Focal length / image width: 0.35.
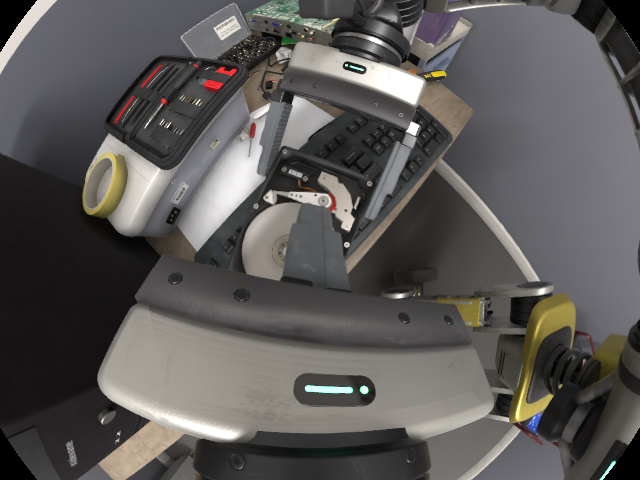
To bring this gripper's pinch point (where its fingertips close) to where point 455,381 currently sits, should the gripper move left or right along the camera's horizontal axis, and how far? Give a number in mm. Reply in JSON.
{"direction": "right", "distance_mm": 44}

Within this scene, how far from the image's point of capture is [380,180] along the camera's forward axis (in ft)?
0.598

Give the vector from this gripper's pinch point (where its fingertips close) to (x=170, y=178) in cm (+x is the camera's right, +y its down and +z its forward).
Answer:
(-19.2, -6.6, 9.0)

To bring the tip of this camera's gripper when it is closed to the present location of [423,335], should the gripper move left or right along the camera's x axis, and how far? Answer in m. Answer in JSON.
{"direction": "right", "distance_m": 0.038}

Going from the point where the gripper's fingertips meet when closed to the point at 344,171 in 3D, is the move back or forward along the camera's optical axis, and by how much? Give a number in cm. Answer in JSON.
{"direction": "forward", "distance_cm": 5.5}

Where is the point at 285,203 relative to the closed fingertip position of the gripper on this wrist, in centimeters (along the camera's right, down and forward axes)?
(-2.8, -2.0, 6.0)

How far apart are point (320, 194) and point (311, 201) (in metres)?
0.011

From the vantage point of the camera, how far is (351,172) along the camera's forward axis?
0.207m

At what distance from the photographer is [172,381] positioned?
1.27 inches

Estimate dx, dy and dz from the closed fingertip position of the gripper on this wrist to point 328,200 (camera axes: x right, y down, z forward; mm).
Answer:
(13, -22, 56)

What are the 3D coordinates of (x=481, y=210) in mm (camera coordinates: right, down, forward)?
(918, -168, 1033)

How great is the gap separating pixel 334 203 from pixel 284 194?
0.049 metres

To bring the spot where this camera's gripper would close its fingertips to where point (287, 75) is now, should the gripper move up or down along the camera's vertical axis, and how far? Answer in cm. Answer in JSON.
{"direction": "up", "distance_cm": 12.0}

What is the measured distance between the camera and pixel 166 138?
210 millimetres

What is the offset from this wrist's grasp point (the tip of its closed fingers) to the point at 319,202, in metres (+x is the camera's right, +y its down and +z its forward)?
(0.004, -0.020, 0.056)

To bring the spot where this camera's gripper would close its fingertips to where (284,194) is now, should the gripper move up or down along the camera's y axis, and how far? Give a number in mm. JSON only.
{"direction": "up", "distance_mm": 29}

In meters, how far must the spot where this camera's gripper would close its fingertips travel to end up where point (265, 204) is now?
0.076

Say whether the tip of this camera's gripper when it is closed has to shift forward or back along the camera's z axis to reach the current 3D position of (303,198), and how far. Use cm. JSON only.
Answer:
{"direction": "forward", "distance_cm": 5.7}

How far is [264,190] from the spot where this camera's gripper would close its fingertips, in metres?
0.082
